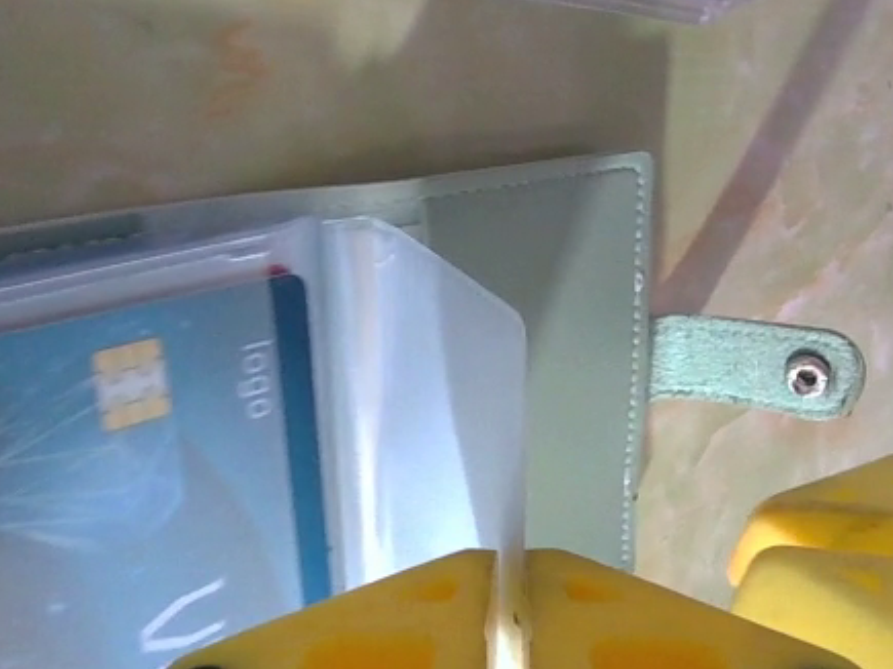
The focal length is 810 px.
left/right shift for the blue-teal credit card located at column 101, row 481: Left by 5.3cm
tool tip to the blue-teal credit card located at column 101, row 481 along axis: 0.8cm
